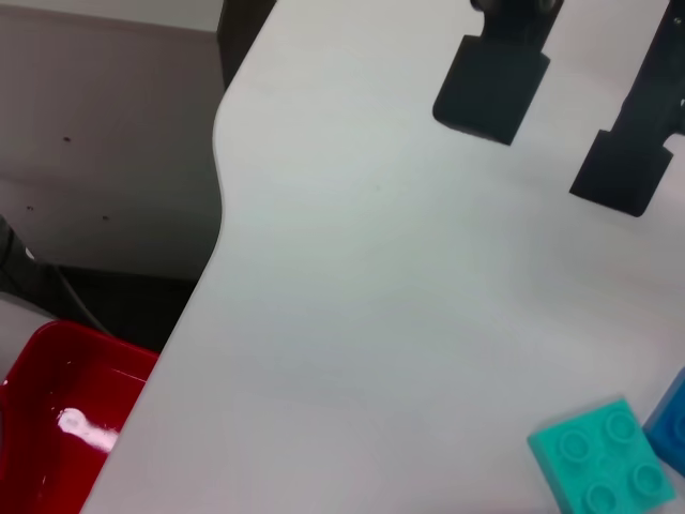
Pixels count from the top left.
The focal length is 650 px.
Say the depth of point x=571, y=451. (Unit: cm) 19.0
Roughly how much farther back than point x=193, y=426 is point x=32, y=44? (Unit: cm) 37.4
If I'm looking through this camera, how far away is point x=496, y=343? (Unit: cm) 21.2
What distance is point x=416, y=338 from the camera at? (Unit: cm) 21.1
Compute the depth of point x=621, y=295 in camera coordinates. (Unit: cm) 22.2
At what distance from the camera does point x=454, y=297 appear? (Unit: cm) 21.8
Can you estimate how far point x=496, y=343 is from point x=621, y=295? (Unit: cm) 4.8
